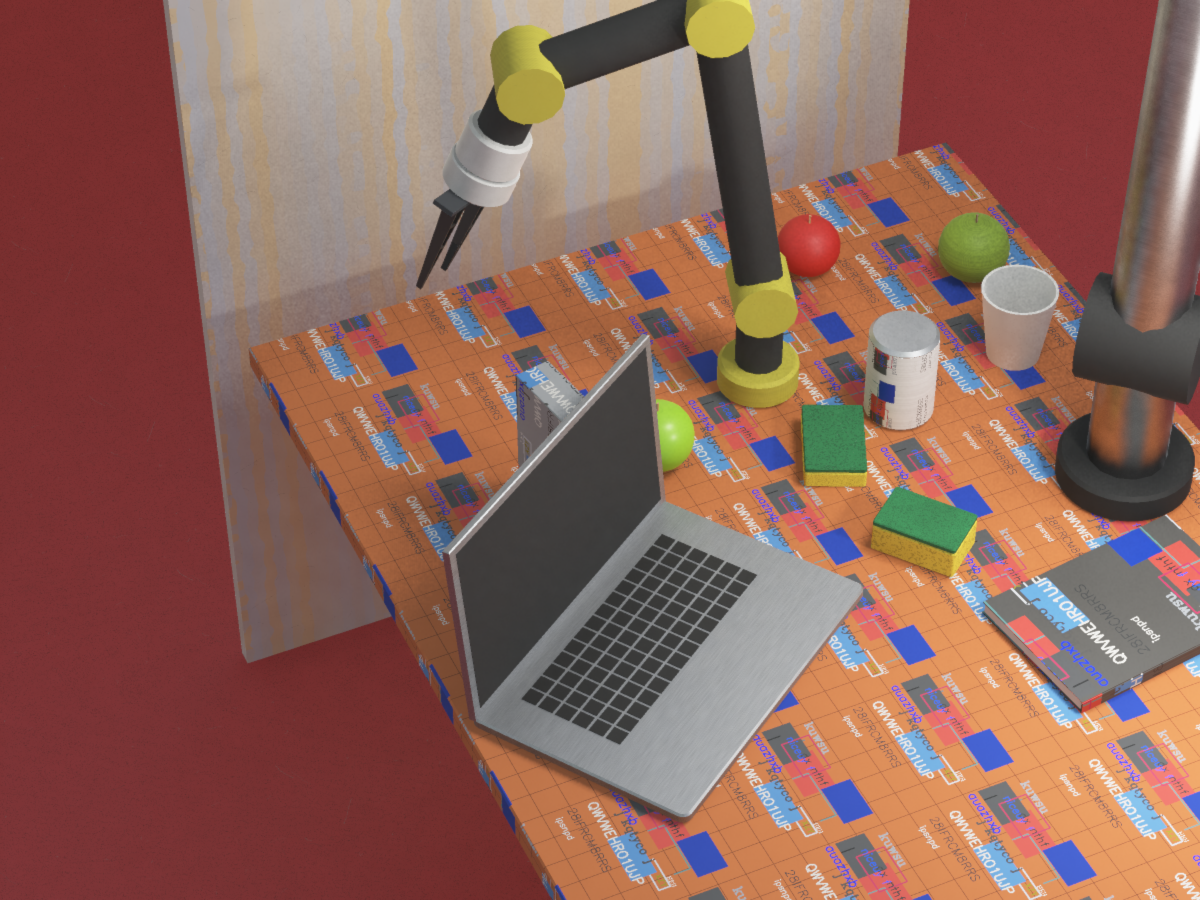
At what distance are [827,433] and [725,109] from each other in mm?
386

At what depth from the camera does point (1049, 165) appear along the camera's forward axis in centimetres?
461.2

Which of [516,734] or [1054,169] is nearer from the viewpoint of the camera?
[516,734]

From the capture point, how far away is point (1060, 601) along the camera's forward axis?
3.078 meters

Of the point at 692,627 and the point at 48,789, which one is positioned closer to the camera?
the point at 692,627

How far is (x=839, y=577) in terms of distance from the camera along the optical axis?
3108 mm

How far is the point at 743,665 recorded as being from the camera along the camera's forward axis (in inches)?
118.96

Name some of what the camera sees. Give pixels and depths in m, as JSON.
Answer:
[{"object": "cup", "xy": [1017, 314], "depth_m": 3.280}]

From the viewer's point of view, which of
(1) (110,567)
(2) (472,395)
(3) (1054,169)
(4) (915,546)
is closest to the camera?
(4) (915,546)

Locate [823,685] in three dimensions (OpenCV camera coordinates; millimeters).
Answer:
(217, 228, 3018)

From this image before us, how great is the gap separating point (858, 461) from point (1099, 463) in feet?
0.806

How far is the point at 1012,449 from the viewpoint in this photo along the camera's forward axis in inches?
128.34

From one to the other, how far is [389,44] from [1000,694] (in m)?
0.978

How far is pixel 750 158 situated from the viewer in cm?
309.6

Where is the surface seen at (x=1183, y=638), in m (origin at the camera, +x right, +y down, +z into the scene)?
(0.570, 0.184, 3.041)

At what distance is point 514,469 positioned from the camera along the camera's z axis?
3.241 meters

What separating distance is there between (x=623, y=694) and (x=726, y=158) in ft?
1.788

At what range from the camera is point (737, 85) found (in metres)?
3.032
